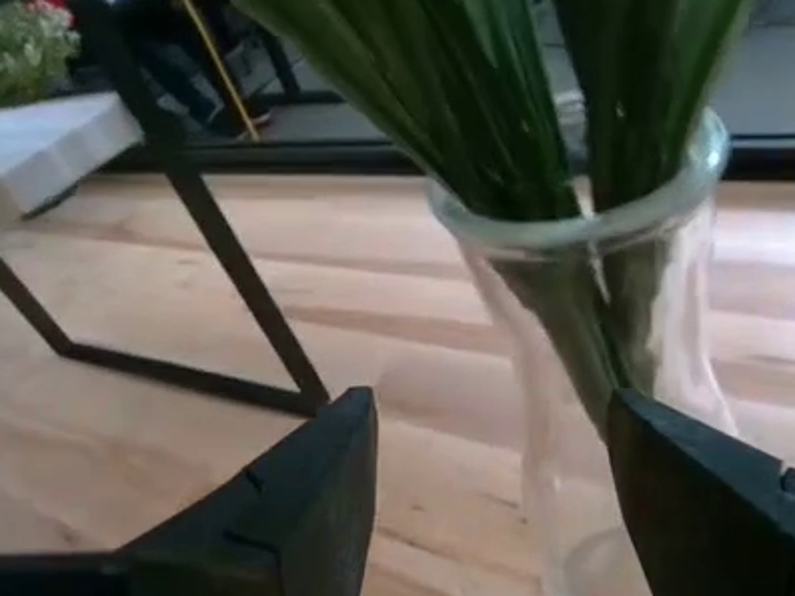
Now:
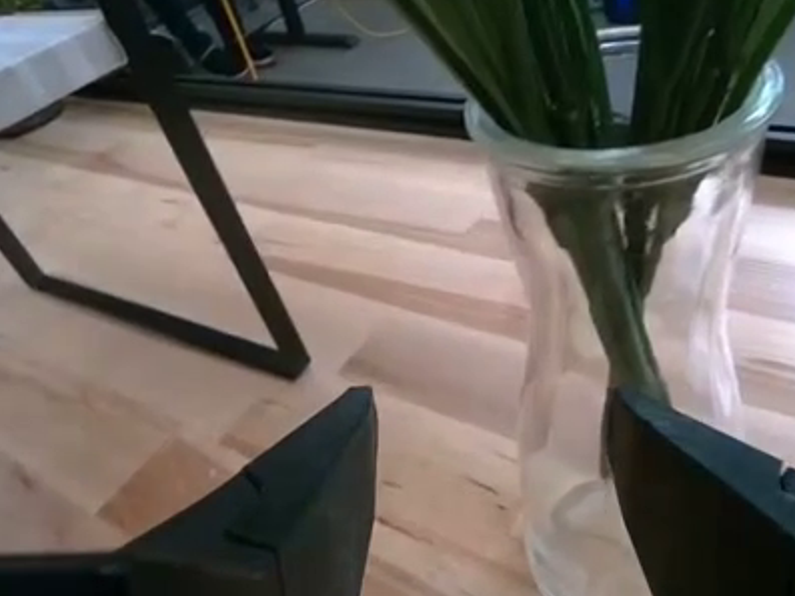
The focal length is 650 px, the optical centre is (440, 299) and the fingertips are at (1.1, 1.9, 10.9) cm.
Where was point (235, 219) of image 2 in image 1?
[250, 272]
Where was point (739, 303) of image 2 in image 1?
[734, 303]
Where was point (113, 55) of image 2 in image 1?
[129, 130]
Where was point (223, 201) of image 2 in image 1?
[238, 256]
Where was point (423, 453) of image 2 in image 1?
[445, 475]
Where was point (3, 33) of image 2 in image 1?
[29, 120]
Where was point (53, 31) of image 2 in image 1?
[74, 114]
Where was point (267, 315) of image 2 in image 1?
[286, 359]
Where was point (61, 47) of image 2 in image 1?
[84, 128]
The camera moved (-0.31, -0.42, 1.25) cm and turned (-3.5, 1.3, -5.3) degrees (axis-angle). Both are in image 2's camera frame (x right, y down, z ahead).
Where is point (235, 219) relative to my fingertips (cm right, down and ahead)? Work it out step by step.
In image 1: (250, 272)
Lens distortion: small
Without the rotation = (250, 272) rotated by (3.5, -1.3, 5.3) degrees = (238, 213)
Parallax in y = 213 − 219 = -6 px, too small to triangulate
Estimated depth ≈ 22.2 cm
Right of the camera = (x − centre x) × depth / focal length = (235 − 440) × 22.2 / 650 = -7.0 cm
Down from the camera = (y − centre y) × depth / focal length = (219 − 299) × 22.2 / 650 = -2.7 cm
From the fingertips = (right, down, depth) − fingertips = (-7.0, -2.7, 22.2) − (1.1, 1.9, 10.9) = (-8.1, -4.6, 11.3) cm
Between the fingers? no
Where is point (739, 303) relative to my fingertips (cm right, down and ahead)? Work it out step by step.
In image 1: (734, 303)
Lens distortion: small
Without the rotation = (734, 303) rotated by (3.5, -1.3, 5.3) degrees = (717, 290)
Parallax in x = 717 − 739 = -22 px
Pixels from centre = 717 − 440 = 277 px
Depth = (focal length × move right − pixels from centre × move ahead) / parallax = (650 × (-0.31) − 277 × 1.25) / (-22) = (-201.5 − 346.25) / (-22) = -547.75 / (-22) = 24.9 cm
Right of the camera = (x − centre x) × depth / focal length = (739 − 440) × 24.9 / 650 = 11.5 cm
Down from the camera = (y − centre y) × depth / focal length = (303 − 299) × 24.9 / 650 = 0.2 cm
From the fingertips = (right, down, depth) − fingertips = (11.5, 0.2, 24.9) − (1.1, 1.9, 10.9) = (10.4, -1.7, 14.0) cm
Between the fingers? no
